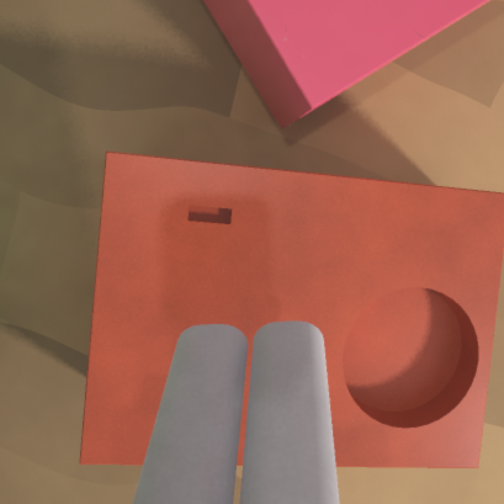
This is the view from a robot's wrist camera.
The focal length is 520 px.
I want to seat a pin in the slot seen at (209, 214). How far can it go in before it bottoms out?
0.004 meters

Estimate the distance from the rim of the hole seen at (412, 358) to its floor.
0.014 meters

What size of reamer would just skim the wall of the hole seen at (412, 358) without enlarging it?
0.054 meters

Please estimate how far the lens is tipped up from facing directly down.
9 deg

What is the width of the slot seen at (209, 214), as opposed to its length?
0.005 meters

